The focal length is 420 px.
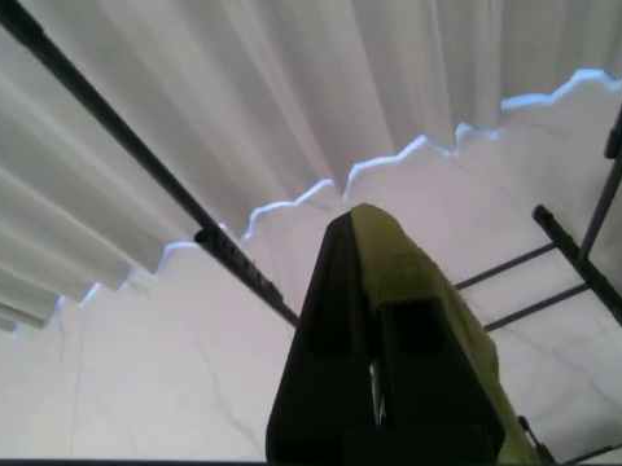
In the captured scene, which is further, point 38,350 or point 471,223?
point 38,350

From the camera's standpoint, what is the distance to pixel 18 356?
1.639m

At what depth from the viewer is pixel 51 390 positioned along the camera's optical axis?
4.923ft

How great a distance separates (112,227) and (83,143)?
0.386m

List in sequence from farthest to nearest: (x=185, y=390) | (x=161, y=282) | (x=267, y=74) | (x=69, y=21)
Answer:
(x=161, y=282), (x=185, y=390), (x=267, y=74), (x=69, y=21)

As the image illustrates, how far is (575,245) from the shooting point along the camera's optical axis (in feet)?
3.699

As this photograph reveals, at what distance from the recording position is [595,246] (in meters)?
1.133

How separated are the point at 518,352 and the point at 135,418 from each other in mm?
1157

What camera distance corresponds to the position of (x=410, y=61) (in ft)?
4.062

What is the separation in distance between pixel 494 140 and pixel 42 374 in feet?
6.017

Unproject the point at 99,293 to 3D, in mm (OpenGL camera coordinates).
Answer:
(-836, -238, -1675)

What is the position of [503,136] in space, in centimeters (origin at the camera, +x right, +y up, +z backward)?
(67.0, 33.6, -143.7)

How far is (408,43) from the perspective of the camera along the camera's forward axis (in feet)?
3.892

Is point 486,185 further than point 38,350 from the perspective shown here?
No

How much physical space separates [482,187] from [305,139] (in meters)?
0.599

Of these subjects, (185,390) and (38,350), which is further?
(38,350)

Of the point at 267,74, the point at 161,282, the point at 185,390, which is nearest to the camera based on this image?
the point at 267,74

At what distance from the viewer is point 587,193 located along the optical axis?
1.225 metres

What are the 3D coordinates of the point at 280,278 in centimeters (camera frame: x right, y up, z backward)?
(-10.0, -15.5, -142.6)

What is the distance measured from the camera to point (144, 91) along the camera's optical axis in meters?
1.093

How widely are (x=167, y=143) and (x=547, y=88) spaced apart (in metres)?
1.264

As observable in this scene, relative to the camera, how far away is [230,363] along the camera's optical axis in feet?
4.345

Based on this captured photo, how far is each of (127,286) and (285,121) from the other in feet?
2.979
